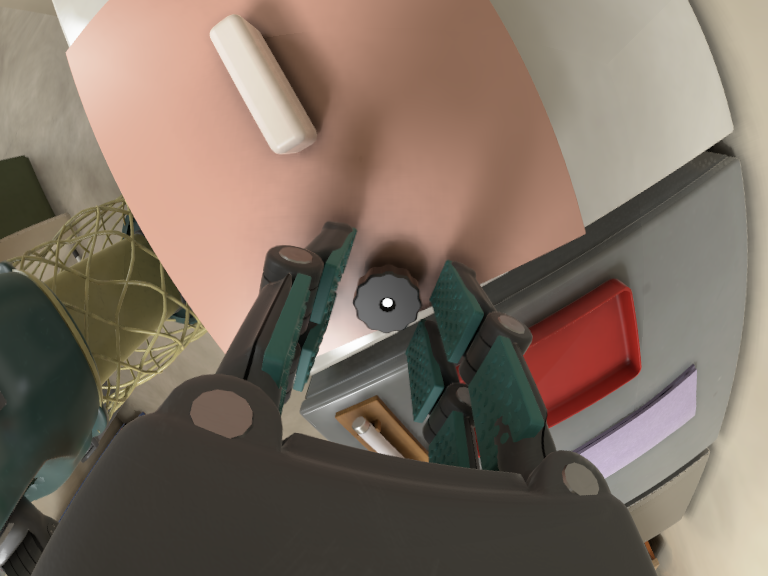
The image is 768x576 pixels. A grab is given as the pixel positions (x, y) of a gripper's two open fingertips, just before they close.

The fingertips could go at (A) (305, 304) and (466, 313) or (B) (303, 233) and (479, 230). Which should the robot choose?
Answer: A

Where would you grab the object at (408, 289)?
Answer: [[331, 290], [443, 290]]

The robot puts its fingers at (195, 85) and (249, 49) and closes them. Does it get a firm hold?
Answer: No

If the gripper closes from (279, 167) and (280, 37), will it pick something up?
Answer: No

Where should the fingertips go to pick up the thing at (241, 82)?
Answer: [[235, 112], [311, 62]]

